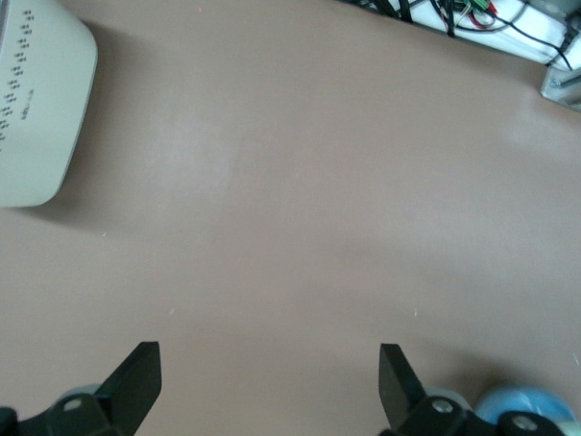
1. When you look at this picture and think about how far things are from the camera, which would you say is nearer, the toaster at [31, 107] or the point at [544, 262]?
the toaster at [31, 107]
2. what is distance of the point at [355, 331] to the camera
52.3 cm
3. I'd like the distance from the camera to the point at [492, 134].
51.4 cm
